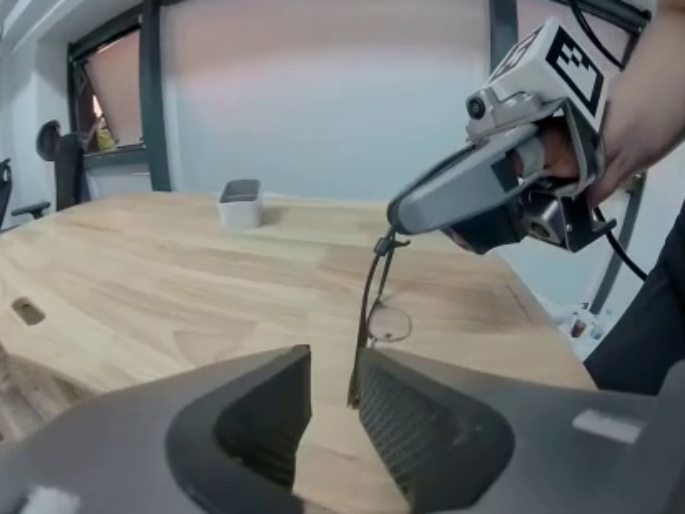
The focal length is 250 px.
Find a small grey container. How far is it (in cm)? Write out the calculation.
Pixel: (241, 202)
Endpoints: (218, 205), (260, 205)
Apparent span = 260 - 218 = 42 px
Actual span ~ 9.2 cm
Distance = focal length * actual span / apparent span = 250 * 9.2 / 42 = 54.8 cm
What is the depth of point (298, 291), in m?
0.328
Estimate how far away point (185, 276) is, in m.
0.351
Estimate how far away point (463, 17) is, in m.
0.824
